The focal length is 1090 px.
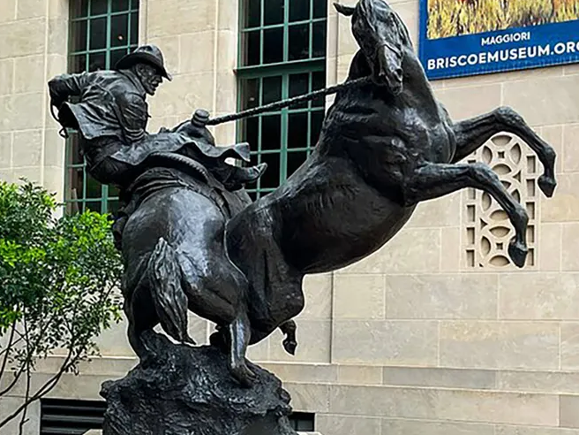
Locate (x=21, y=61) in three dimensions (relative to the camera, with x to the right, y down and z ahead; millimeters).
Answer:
(-4007, -2332, 16348)

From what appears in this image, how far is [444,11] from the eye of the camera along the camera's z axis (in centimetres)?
1292

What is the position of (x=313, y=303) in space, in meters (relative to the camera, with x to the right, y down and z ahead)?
(0.30, 1.07, 13.51)

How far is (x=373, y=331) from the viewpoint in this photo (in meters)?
13.0

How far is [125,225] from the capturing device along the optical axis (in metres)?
6.56

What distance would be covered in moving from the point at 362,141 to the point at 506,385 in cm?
695

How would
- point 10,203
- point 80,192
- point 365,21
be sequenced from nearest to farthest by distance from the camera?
point 365,21, point 10,203, point 80,192

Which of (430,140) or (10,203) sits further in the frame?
(10,203)

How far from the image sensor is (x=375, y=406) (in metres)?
12.8

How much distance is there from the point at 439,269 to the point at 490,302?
731mm

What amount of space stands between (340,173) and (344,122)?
0.93 ft

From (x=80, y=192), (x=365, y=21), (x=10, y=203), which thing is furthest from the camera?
(x=80, y=192)

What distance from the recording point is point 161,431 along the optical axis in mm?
6048

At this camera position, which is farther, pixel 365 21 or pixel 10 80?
pixel 10 80

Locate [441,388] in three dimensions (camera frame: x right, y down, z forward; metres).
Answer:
(1.74, 1.95, 12.43)

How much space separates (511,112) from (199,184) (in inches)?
75.7

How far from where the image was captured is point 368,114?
5.87 m

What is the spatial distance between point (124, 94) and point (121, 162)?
46 centimetres

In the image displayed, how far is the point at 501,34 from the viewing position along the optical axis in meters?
12.5

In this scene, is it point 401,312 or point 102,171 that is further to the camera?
point 401,312

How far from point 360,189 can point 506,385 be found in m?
6.83

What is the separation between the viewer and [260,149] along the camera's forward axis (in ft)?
47.3

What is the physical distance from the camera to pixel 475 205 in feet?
41.2
